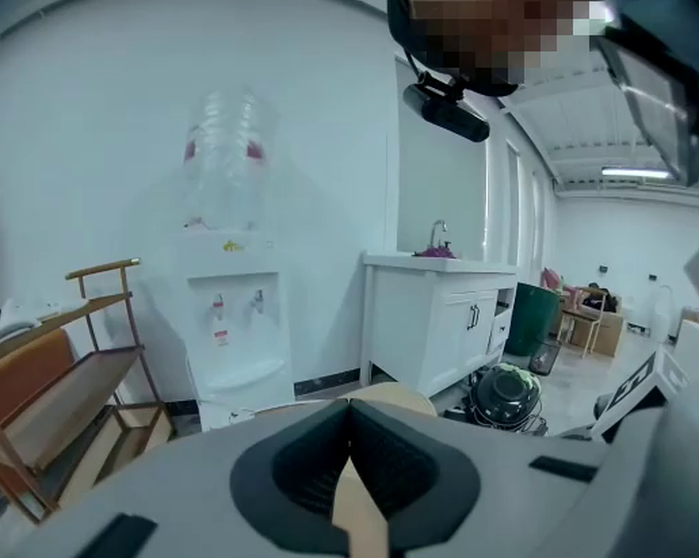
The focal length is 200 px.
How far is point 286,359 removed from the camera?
598 millimetres

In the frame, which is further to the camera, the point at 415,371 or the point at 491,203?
the point at 491,203

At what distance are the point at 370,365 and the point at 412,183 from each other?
4.017ft

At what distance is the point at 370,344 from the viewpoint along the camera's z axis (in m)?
1.113

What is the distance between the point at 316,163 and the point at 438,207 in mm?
1015

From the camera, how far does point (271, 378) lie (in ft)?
1.819

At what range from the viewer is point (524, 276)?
2456mm

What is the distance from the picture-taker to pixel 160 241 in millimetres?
659

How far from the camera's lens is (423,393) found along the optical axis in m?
0.800

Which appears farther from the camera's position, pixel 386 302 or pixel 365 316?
pixel 365 316

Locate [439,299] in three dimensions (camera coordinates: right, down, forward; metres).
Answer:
(0.348, 0.078, 0.750)

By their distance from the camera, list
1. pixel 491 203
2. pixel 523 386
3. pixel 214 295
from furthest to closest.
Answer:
pixel 491 203
pixel 523 386
pixel 214 295

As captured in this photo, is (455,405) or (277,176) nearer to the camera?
(277,176)

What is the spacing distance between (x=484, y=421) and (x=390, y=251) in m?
1.023

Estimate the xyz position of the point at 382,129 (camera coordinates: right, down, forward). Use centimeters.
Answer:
(19.8, -89.0, 107.1)

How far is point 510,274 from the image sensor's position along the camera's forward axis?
108.5 cm

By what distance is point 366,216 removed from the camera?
3.571 ft

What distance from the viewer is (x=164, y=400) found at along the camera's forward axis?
69.4cm

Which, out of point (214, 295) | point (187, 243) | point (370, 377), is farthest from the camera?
point (370, 377)

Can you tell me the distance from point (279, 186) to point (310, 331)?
716 millimetres

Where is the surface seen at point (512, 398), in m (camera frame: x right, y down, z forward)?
(0.754, 0.533, 0.699)

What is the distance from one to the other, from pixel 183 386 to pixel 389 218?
1.422 metres

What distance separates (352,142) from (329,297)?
835mm
